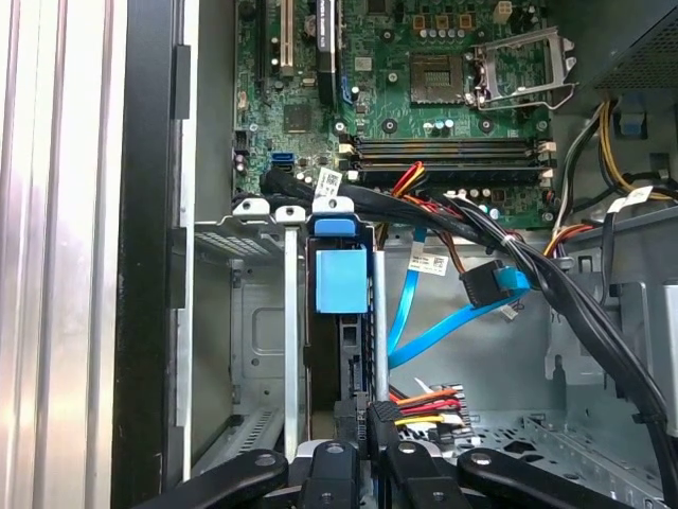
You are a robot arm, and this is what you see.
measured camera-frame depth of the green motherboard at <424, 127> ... 32.7 centimetres
